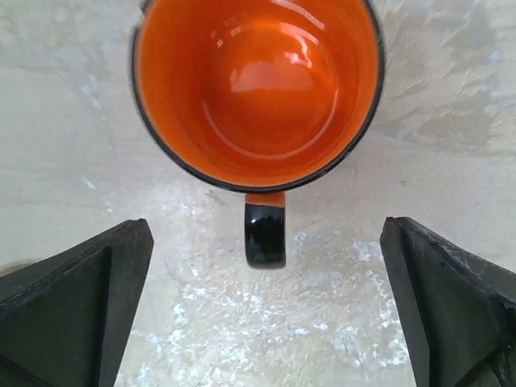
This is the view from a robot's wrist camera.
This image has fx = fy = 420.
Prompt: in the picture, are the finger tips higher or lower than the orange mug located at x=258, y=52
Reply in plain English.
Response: The finger tips are lower in the picture.

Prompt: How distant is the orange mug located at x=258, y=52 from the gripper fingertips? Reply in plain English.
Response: Straight-line range from the fingertips to the orange mug: 111 mm.

